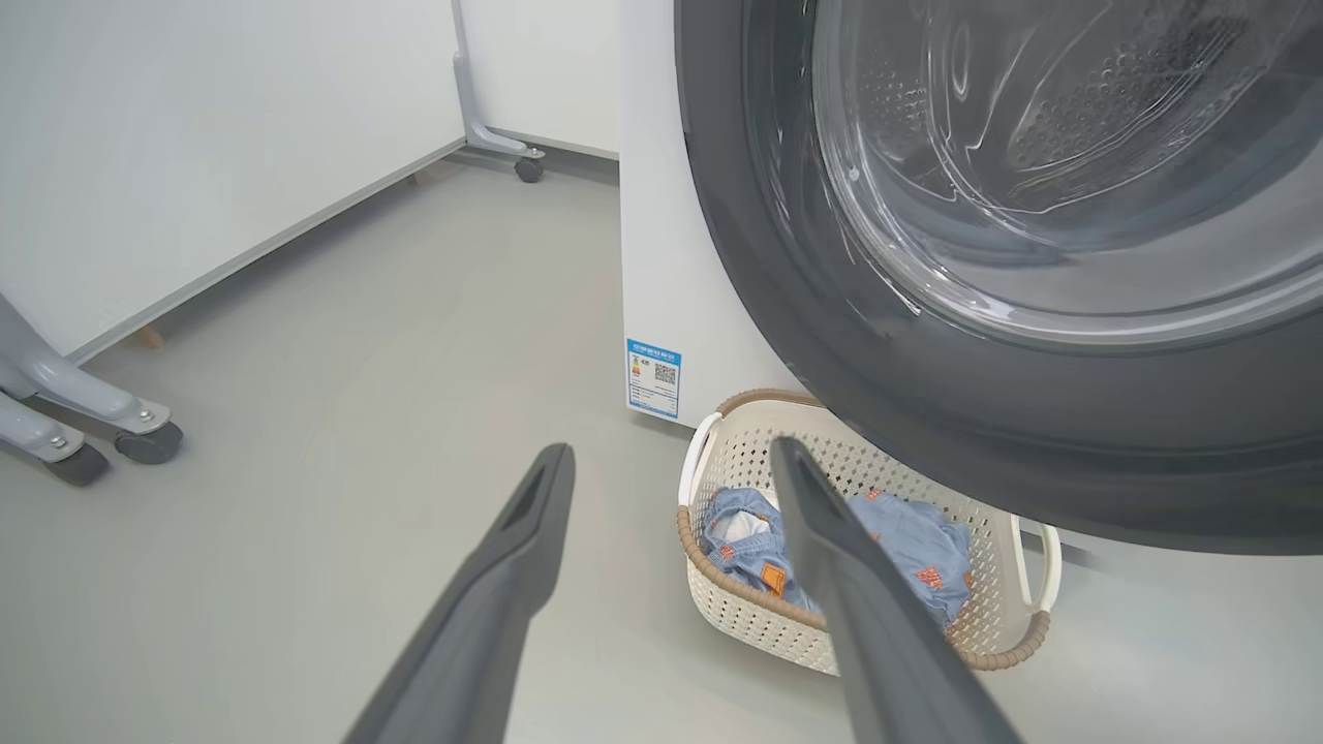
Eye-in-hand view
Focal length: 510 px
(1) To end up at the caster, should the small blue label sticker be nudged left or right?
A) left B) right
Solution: A
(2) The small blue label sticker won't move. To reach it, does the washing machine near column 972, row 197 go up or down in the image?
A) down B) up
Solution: A
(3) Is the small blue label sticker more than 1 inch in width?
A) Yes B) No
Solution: A
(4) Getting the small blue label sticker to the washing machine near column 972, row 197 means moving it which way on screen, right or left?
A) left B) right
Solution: B
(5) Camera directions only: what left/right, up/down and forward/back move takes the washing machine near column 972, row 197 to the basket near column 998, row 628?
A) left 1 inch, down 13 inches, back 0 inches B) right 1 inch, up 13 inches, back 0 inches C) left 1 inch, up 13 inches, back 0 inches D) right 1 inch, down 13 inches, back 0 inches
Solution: D
